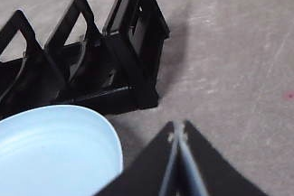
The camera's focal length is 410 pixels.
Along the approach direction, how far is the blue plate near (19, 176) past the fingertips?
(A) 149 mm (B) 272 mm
A

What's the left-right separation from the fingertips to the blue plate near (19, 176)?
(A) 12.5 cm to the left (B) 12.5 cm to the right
A

